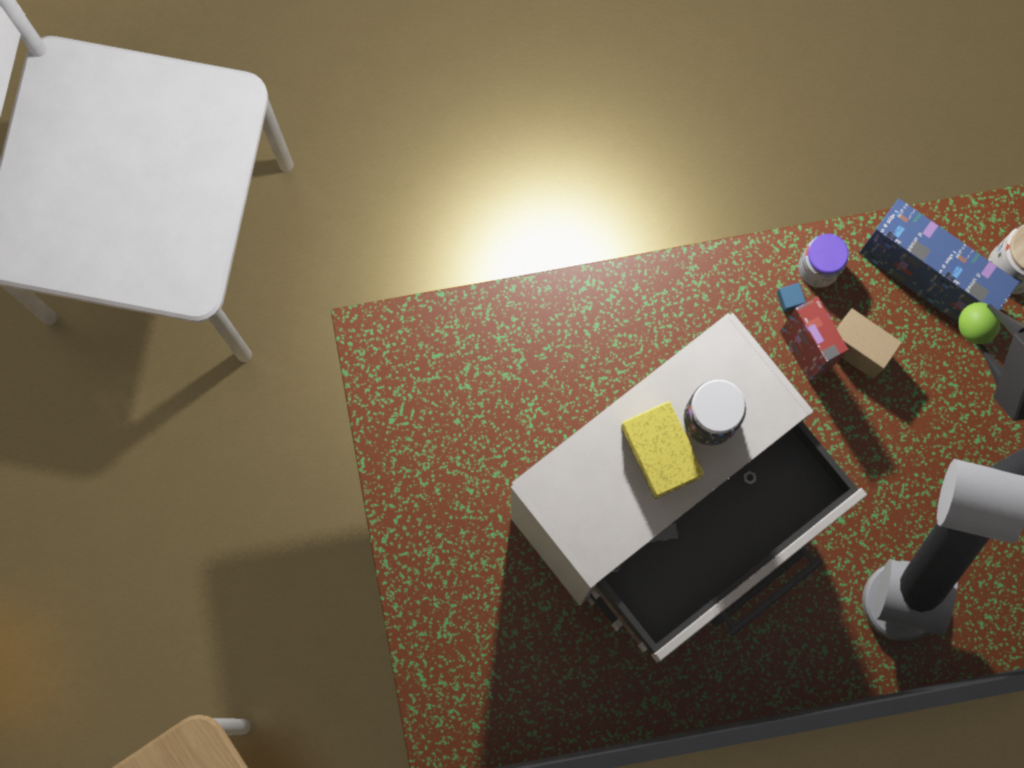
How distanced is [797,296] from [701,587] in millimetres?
594

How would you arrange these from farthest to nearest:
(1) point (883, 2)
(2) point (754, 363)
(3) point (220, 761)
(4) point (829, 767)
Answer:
(1) point (883, 2), (4) point (829, 767), (3) point (220, 761), (2) point (754, 363)

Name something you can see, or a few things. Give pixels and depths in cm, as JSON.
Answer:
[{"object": "sponge", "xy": [662, 450], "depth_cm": 262.1}]

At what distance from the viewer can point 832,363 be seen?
300.3cm

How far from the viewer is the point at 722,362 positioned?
105.43 inches

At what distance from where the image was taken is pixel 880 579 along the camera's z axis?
297.2 cm

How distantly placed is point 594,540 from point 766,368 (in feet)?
1.086

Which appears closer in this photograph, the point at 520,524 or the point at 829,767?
the point at 520,524

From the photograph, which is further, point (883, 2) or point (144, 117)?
point (883, 2)

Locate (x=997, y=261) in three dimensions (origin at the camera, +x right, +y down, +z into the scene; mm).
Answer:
(752, -190, 3058)

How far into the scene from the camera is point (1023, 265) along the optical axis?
297.8 centimetres

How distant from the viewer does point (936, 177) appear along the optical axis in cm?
381.0

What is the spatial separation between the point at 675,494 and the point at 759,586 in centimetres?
20.9

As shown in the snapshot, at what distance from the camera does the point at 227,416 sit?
146.86 inches

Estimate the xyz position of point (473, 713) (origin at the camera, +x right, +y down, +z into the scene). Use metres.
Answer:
(-0.059, 0.502, 3.011)

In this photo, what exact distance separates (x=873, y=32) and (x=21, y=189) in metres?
1.661

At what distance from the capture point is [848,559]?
10.010ft

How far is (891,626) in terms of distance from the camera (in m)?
2.999
